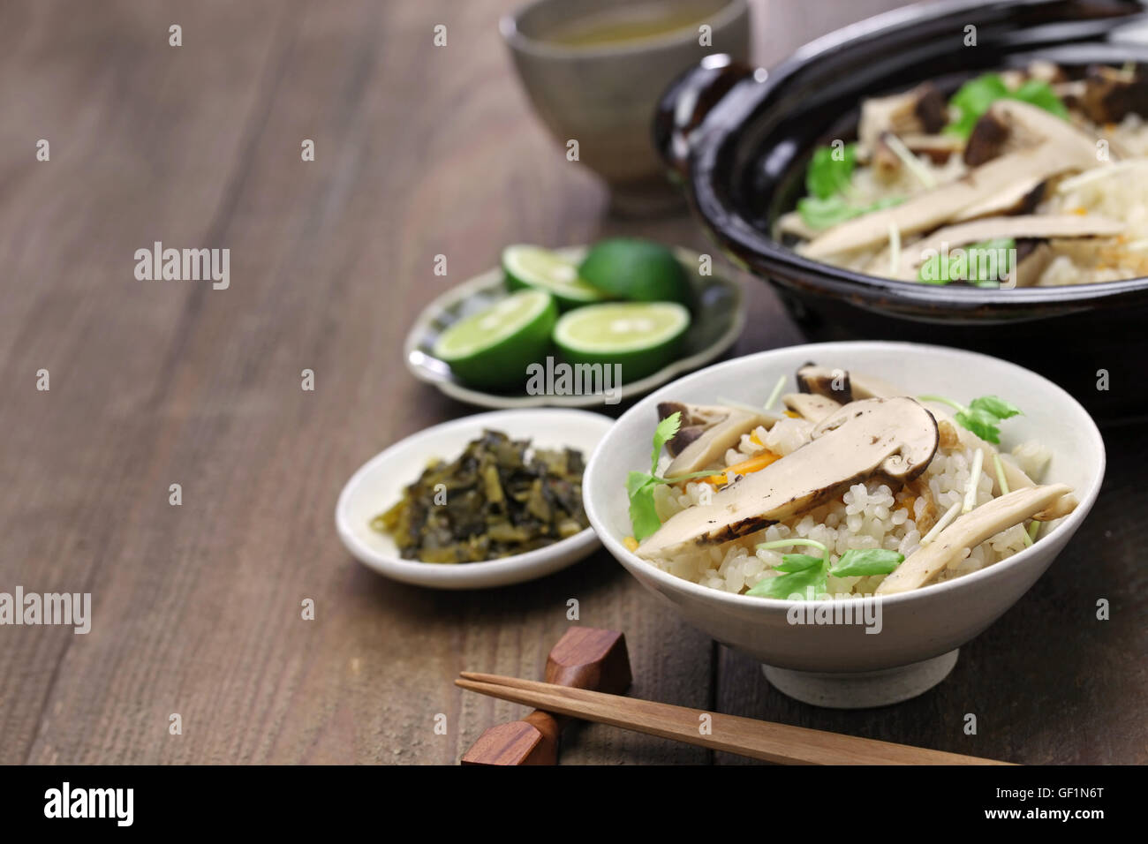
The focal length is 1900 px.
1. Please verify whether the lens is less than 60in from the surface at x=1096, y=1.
yes
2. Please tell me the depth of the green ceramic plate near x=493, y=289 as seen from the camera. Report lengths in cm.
61cm
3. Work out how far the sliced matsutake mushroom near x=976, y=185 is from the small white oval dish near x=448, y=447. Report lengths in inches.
6in
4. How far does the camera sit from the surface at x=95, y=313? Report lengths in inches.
27in
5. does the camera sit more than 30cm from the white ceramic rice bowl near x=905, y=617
yes
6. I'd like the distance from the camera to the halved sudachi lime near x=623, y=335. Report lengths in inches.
22in
